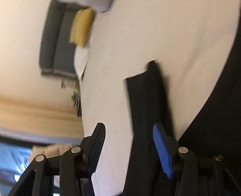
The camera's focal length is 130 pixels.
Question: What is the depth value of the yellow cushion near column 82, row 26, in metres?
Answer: 0.995 m.

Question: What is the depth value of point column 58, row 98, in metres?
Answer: 2.049 m.

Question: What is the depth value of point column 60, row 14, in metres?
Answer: 1.197 m.

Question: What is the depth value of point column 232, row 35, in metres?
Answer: 0.071 m.

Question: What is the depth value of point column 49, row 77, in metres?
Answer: 1.829 m.

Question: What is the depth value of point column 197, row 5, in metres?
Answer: 0.110 m.

